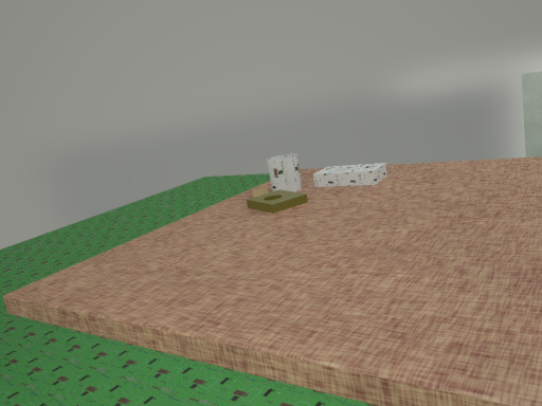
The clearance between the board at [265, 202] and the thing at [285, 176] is 28 mm.
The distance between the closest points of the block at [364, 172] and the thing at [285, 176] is 29 mm.
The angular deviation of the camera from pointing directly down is 77°.
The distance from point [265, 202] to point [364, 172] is 220 mm.
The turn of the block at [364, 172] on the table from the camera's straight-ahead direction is 56°.
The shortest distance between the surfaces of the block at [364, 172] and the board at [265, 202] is 89 mm.
